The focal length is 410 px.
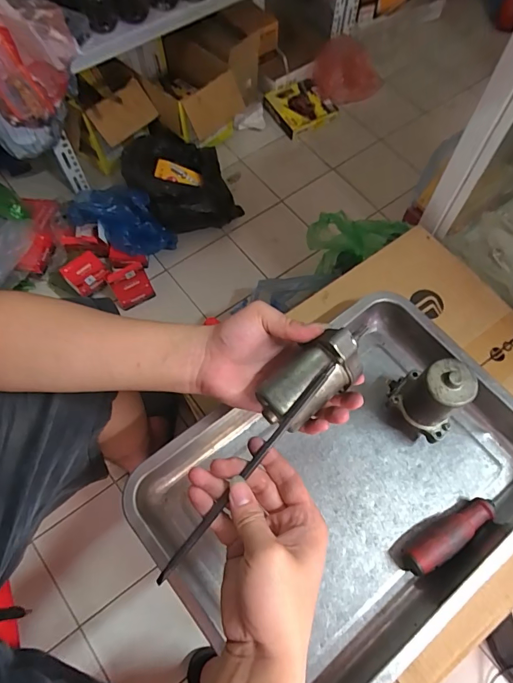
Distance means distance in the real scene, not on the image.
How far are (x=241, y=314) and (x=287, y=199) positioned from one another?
3.083 feet

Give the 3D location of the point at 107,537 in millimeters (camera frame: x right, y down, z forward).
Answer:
(-314, 423, 814)

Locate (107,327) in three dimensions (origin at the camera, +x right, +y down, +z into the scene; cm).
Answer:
(-13.4, -0.8, 37.5)

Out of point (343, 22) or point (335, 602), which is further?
point (343, 22)

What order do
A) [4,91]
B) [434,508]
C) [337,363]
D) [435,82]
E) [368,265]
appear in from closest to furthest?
[337,363]
[434,508]
[368,265]
[4,91]
[435,82]

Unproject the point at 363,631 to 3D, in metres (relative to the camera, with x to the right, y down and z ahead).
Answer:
(0.104, 0.286, 0.359)

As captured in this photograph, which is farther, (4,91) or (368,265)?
(4,91)

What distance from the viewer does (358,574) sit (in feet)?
1.264

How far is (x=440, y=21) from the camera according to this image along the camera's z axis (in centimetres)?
154.3

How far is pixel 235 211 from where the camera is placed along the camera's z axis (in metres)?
1.172

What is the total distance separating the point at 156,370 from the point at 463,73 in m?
1.581

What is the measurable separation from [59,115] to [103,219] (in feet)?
0.719

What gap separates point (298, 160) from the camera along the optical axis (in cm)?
128.8

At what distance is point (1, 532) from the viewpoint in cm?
40.5

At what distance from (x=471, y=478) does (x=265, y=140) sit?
46.71 inches

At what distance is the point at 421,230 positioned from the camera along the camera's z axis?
0.587m

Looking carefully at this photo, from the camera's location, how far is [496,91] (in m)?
0.439

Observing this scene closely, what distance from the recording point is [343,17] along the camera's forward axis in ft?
4.713

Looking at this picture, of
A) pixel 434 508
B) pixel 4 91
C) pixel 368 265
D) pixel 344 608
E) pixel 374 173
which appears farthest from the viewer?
pixel 374 173

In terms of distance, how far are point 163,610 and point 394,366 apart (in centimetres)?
66.2

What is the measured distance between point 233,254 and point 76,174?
0.478 meters

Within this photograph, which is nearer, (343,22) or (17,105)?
(17,105)

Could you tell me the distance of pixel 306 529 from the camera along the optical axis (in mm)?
278
